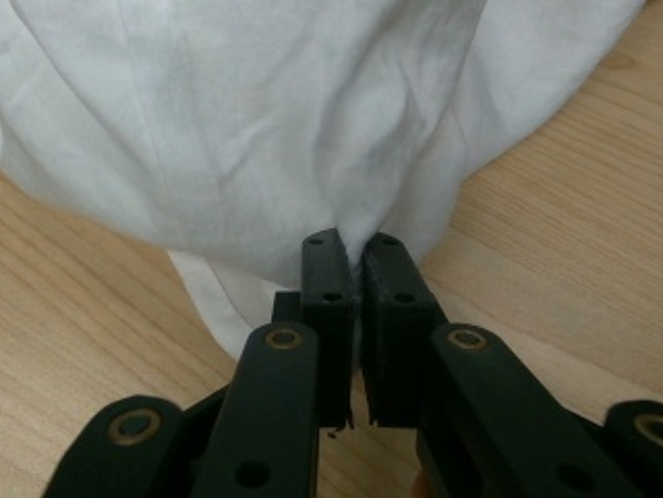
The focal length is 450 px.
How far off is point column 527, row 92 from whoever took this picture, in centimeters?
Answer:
I'd estimate 15.1 centimeters.
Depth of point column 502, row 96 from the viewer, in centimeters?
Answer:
Depth: 15.0 centimeters.
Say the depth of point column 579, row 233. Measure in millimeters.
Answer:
It's about 142 millimeters away.
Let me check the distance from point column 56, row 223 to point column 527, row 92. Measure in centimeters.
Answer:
It's about 15.5 centimeters.
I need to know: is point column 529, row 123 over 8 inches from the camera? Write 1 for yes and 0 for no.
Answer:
0
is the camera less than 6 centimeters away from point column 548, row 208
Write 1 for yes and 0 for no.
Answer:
0
